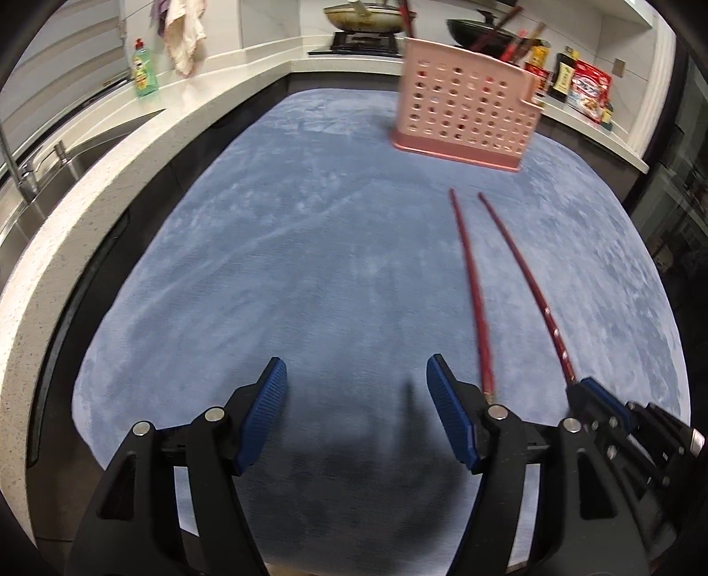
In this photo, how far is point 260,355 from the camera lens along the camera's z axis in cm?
15.4

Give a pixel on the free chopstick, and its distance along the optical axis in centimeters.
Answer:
[471,283], 19.0 centimeters

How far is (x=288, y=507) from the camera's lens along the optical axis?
0.105m

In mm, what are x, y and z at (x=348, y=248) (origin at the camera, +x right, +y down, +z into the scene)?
(-5, -30, 204)

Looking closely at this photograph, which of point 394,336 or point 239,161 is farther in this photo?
point 239,161

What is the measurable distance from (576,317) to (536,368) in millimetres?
77

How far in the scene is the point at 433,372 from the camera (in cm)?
10.9

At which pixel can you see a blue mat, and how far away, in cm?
(309,221), 21.8 cm

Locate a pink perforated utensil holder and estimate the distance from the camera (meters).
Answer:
(464, 115), 0.255 meters

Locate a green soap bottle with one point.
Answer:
(144, 71)

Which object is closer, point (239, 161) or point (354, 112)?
point (239, 161)

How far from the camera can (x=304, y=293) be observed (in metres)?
0.179

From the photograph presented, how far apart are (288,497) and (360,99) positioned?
568mm

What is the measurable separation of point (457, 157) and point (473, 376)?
0.271 meters

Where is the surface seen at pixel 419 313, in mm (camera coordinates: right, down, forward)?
(42, 17, 175)

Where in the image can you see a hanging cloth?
[184, 36]

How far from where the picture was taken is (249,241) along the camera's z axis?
20.4cm

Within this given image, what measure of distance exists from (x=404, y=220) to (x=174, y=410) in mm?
225

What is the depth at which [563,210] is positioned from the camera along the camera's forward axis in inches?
10.57

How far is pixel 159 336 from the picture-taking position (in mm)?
154

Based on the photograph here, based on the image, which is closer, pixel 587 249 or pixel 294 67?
pixel 587 249

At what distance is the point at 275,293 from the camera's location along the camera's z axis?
17.8cm
